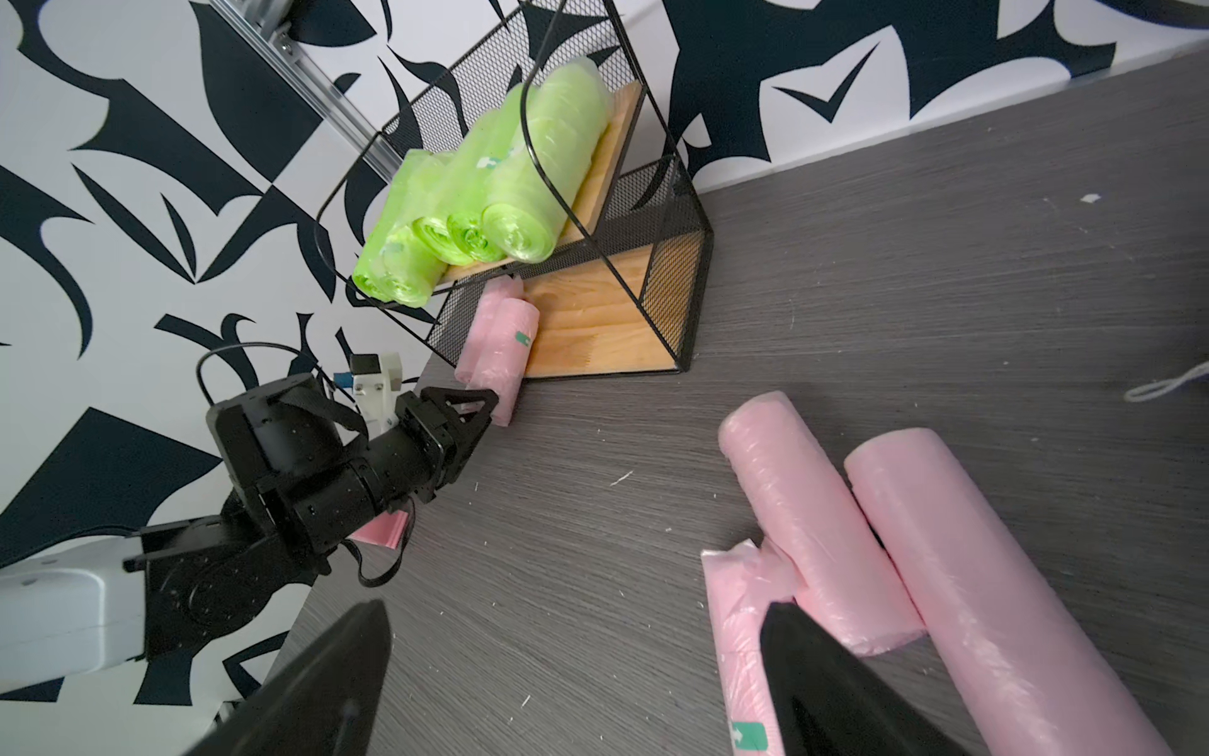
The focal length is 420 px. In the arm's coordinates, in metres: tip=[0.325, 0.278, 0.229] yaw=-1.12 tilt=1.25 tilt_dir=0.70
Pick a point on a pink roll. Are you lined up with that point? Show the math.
Pink roll: at (1047, 699)
Where the gripper would land if it went straight down: (815, 709)
Error right in the image ≈ 0.091 m
Error up in the image ≈ -0.003 m
Image right, in the arm's axes = (cos(yaw), sin(yaw)) = (cos(-1.12), sin(-1.12)) = (0.436, -0.900)
Image up, in the arm's axes = (-sin(yaw), cos(yaw)) = (0.900, 0.436)
Move = error right · image right + error up · image up = 0.091 · (0.436, -0.900) + (-0.003) · (0.900, 0.436) = (0.037, -0.083) m
Goal = tip + move = (0.325, 0.278) + (0.037, -0.083) = (0.362, 0.195) m
Distance to move = √(0.037² + (-0.083)²) = 0.091 m
Lined up (within 0.02 m)? 0.091 ≥ 0.02, so no
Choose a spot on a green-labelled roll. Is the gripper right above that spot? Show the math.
Green-labelled roll: at (573, 101)
Where the gripper would land if it went straight down: (815, 709)
Error right in the image ≈ -0.008 m
Error up in the image ≈ 0.300 m
Image right, in the arm's axes = (cos(yaw), sin(yaw)) = (cos(-1.12), sin(-1.12)) = (0.436, -0.900)
Image up, in the arm's axes = (-sin(yaw), cos(yaw)) = (0.900, 0.436)
Move = error right · image right + error up · image up = -0.008 · (0.436, -0.900) + 0.300 · (0.900, 0.436) = (0.267, 0.138) m
Goal = tip + move = (0.325, 0.278) + (0.267, 0.138) = (0.592, 0.416) m
Distance to move = √(0.267² + 0.138²) = 0.301 m
Lined up (within 0.02 m)? 0.301 ≥ 0.02, so no
